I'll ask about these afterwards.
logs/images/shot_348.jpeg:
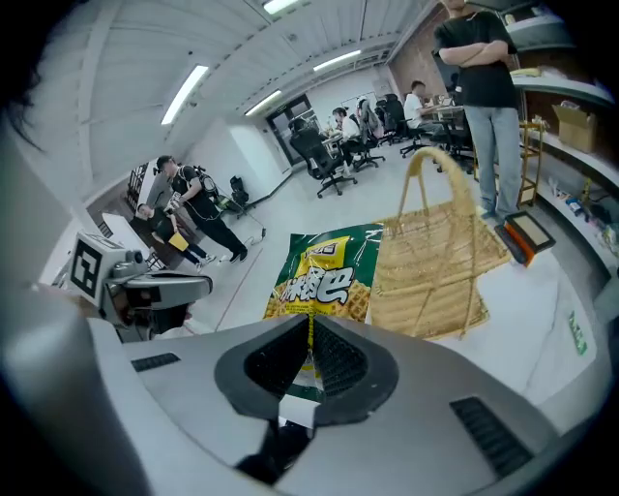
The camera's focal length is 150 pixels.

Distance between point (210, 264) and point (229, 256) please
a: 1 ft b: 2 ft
b: 2 ft
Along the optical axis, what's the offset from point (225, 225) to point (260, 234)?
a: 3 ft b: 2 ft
b: 2 ft
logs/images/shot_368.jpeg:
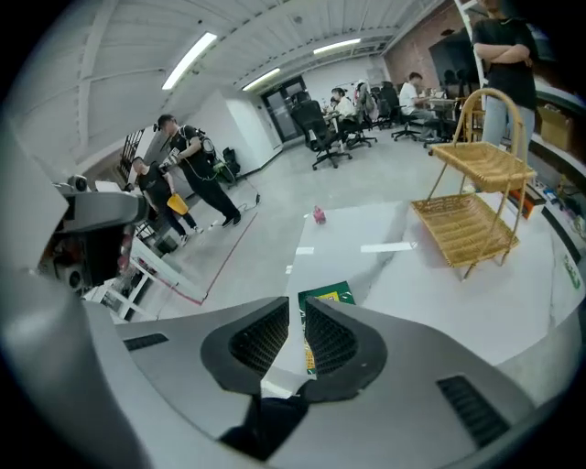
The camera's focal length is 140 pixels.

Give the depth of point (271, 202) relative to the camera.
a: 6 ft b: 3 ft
a: 6 ft
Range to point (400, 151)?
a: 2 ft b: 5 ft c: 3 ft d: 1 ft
b: 5 ft
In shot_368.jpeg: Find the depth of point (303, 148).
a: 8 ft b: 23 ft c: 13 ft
c: 13 ft
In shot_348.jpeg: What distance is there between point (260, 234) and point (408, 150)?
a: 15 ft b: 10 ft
b: 10 ft
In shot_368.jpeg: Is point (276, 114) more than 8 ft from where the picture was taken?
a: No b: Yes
b: Yes
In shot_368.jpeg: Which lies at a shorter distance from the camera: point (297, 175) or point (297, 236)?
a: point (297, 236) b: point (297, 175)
a: point (297, 236)
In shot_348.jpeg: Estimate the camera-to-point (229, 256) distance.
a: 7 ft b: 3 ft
a: 7 ft
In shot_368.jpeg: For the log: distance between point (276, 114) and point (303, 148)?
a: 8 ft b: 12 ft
a: 8 ft
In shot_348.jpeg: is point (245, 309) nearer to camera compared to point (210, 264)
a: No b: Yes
b: Yes
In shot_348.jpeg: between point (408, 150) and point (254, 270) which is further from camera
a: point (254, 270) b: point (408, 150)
b: point (408, 150)
